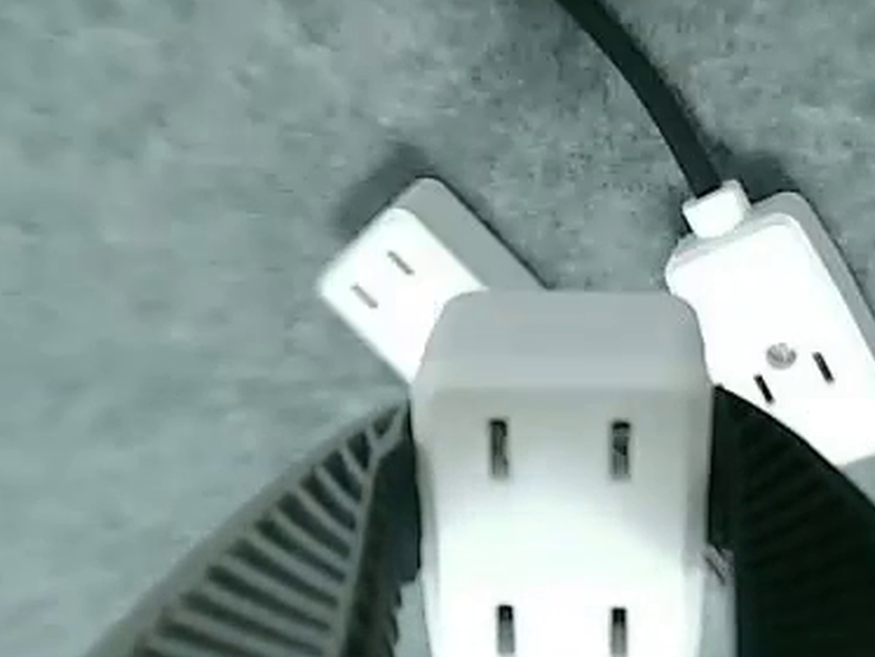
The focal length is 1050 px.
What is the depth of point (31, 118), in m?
0.24
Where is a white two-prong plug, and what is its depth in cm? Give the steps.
Pixel: (796, 343)
Opposite edges: (713, 195), (852, 462)
Size in pixels = sqrt((852 - 713)^2 + (462 - 195)^2) = 301 px
Actual size ≈ 6.0 cm
Depth = focal length * actual size / size in pixels = 1050 * 6.0 / 301 = 20.9 cm
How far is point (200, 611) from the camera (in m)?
0.09
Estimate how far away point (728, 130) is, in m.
0.20
